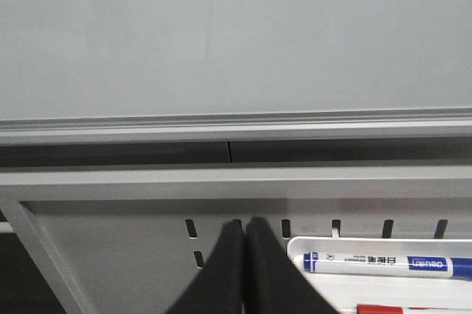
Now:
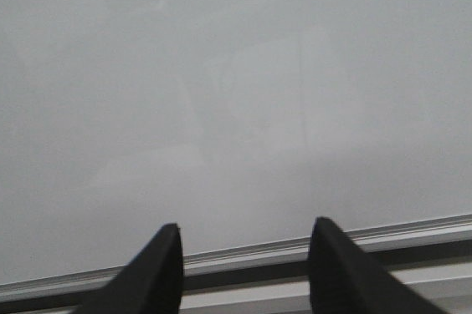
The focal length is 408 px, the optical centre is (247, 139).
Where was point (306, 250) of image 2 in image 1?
[184, 131]
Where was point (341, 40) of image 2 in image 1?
out of view
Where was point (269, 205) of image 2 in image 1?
[149, 68]
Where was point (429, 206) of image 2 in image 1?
[321, 103]
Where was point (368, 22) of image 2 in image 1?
out of view
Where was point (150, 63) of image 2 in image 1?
out of view
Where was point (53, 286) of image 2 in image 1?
out of view
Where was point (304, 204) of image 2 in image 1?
[190, 74]
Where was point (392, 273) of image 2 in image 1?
[269, 170]
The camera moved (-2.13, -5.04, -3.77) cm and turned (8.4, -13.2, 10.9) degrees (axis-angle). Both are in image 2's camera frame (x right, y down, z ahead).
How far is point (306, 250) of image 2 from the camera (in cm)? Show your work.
Same point in image 1: (184, 131)
Lens distortion: small
With the camera's turn undone = (184, 131) rotated by (-8.4, 13.2, -10.9) degrees = (283, 194)
Shift in y = 194 - 250 = -56 px
Pixels from centre = 194 - 139 = 55 px
Depth = (focal length * move down - pixels from centre * move ahead) / shift = (408 * (-5.04) - 55 * (-3.77)) / (-56) = (-2056.32 - (-207.35)) / (-56) = -1848.97 / (-56) = 33.0 cm
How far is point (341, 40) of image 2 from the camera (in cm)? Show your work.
Same point in image 1: out of view, so can't triangulate
Estimated depth ≈ 24.8 cm
